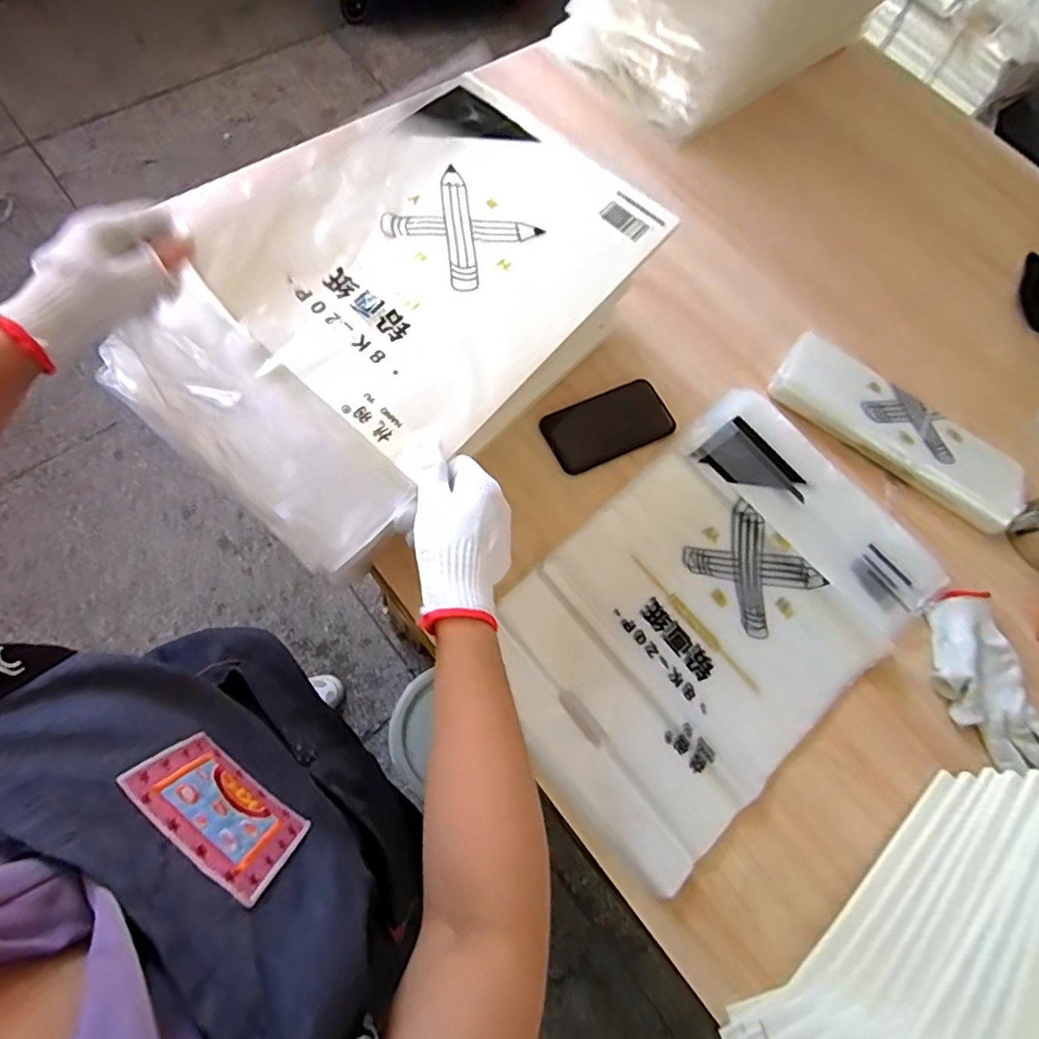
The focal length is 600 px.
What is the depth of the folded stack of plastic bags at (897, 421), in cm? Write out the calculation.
Edge pixels: (782, 359), (1022, 509)
Actual span ≈ 32.8 cm
Span in pixels = √((1022 - 782)² + (509 - 359)²) = 283 px
Depth = focal length · actual span / span in pixels = 600 · 32.8 / 283 = 69.5 cm
